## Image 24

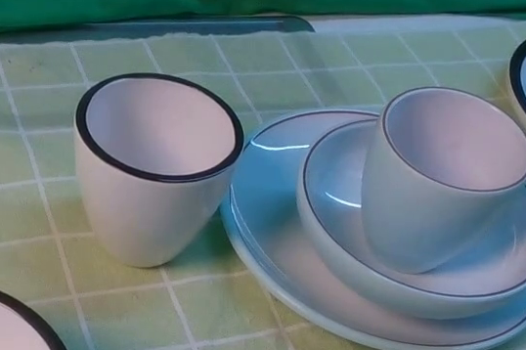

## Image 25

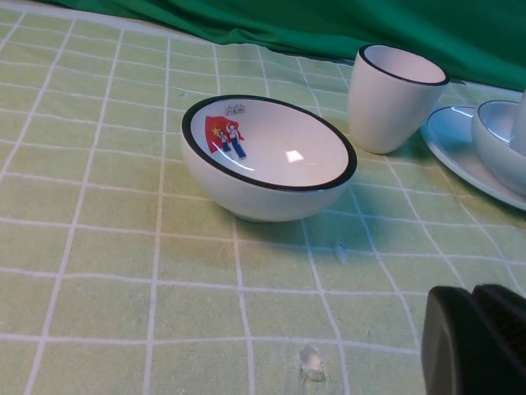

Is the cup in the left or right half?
Right.

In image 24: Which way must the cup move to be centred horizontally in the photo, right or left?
Right.

